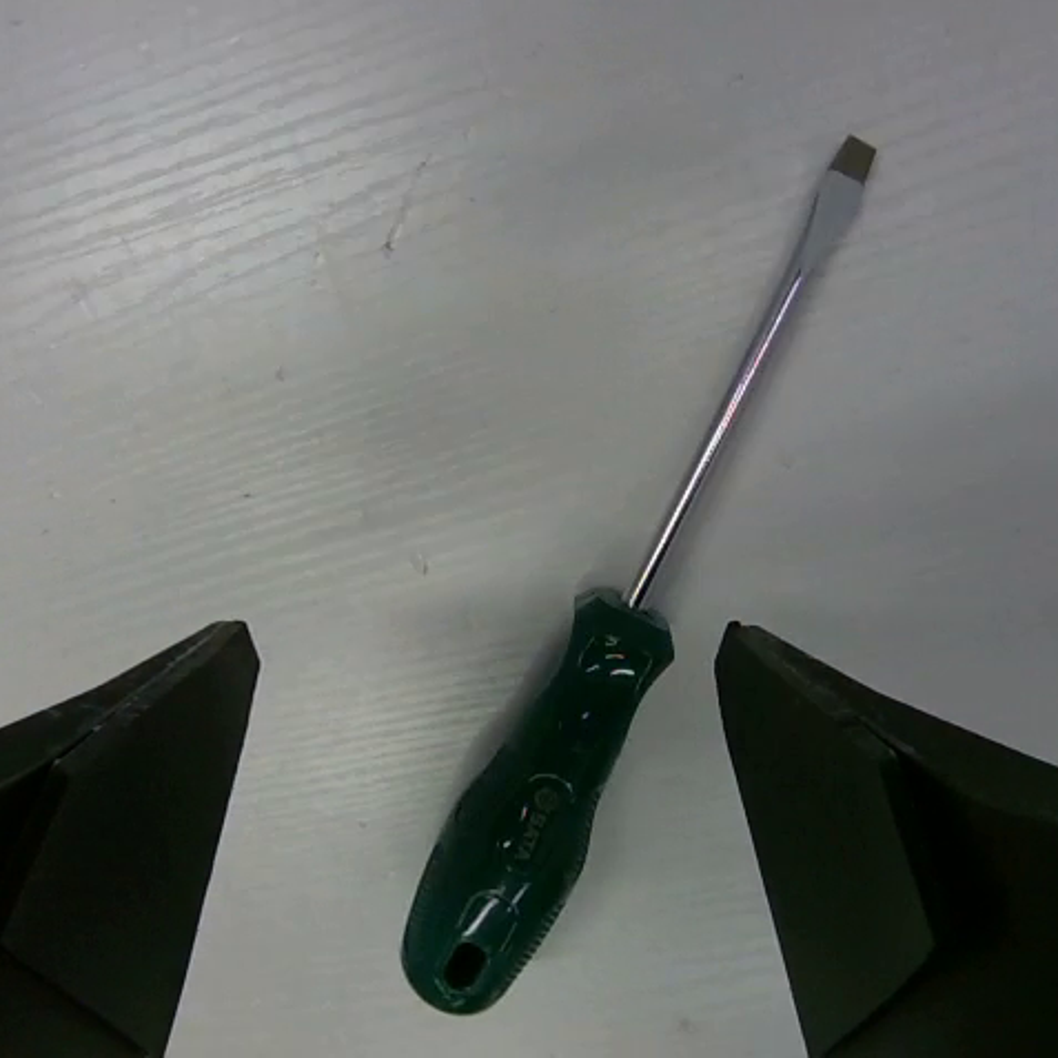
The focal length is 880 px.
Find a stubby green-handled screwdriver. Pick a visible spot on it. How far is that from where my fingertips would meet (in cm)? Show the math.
Where the fingertips would meet: at (480, 644), depth: about 14.9 cm
Stubby green-handled screwdriver: at (511, 852), depth: about 17.9 cm
Ahead = object depth - fingertip depth = 17.9 - 14.9 = 3.0 cm
Right of the fingertips: about 0.6 cm
Down from the fingertips: about 4.7 cm
Straight-line distance = sqrt(ahead^2 + right^2 + down^2) = sqrt(3.0^2 + 0.6^2 + 4.7^2) = 5.6 cm
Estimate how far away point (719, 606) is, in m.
0.186
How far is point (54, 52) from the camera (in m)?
0.179
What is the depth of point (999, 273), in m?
0.166
